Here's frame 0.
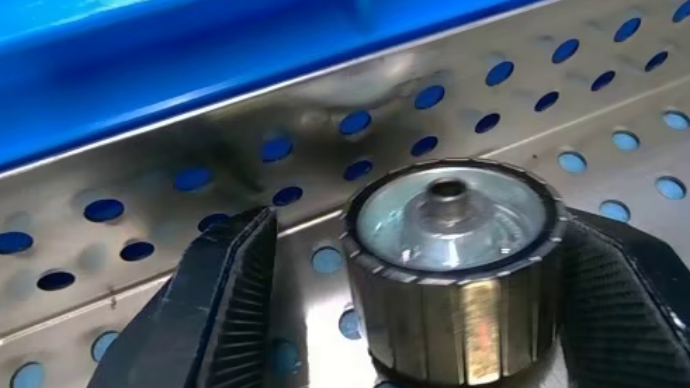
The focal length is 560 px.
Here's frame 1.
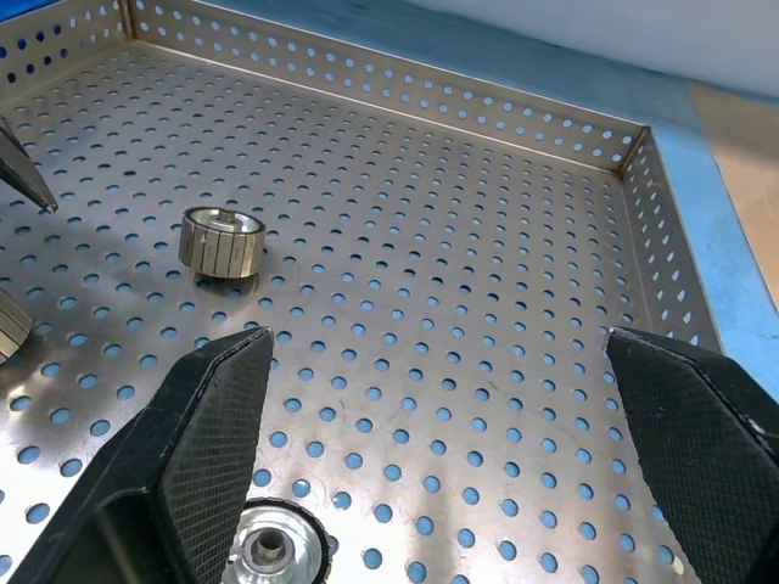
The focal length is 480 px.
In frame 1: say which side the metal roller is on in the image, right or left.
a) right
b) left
b

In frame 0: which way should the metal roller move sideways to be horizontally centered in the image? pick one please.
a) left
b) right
a

